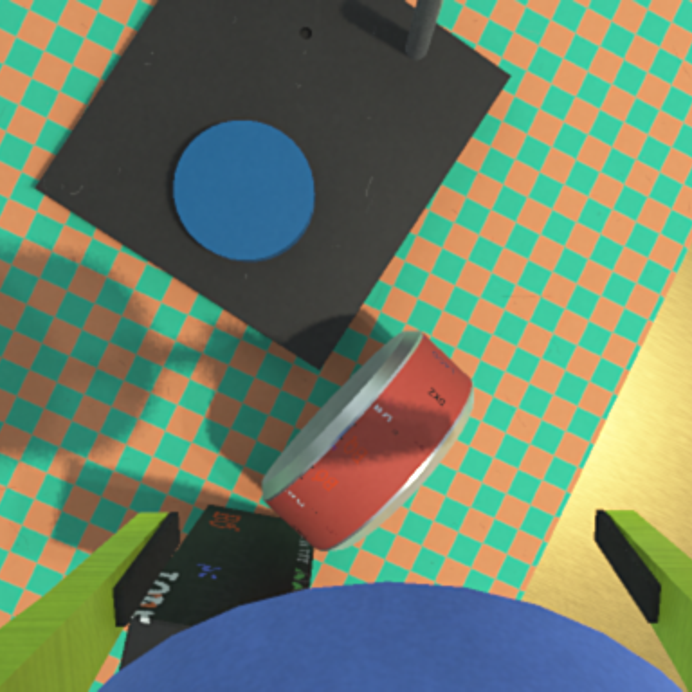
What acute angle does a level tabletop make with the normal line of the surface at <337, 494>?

68°

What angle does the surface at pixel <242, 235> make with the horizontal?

0°

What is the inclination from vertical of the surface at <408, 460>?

81°

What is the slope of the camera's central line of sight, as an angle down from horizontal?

88°

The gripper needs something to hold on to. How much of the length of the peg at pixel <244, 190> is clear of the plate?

11 mm

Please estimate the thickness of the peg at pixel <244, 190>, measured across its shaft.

54 mm

